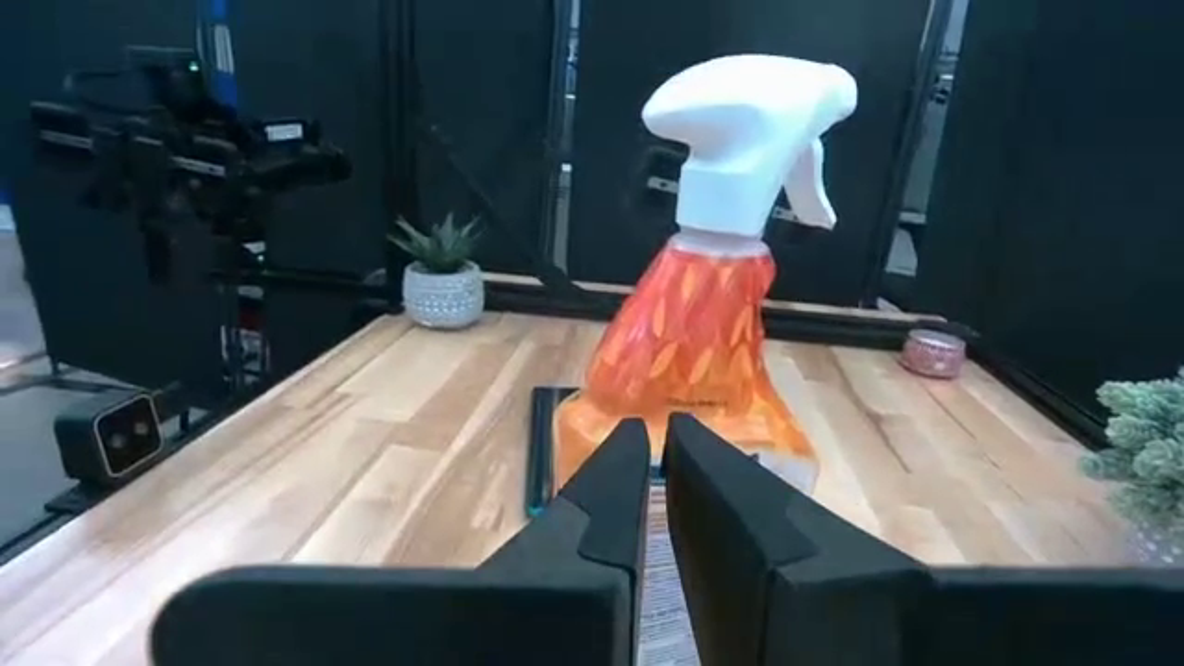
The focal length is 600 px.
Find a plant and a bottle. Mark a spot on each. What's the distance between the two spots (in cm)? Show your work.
Plant: at (441, 248), depth ≈ 68.3 cm
Bottle: at (750, 108), depth ≈ 19.0 cm
Offset across the image ≈ 22.6 cm
Depth offset = 68.3 − 19.0 = 49.3 cm
Straight-line distance = √(offset across the image² + depth offset²) = √(22.6² + 49.3²) = 54.2 cm
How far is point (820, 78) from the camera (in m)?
0.203
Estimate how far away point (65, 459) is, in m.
0.358
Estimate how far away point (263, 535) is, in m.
0.348
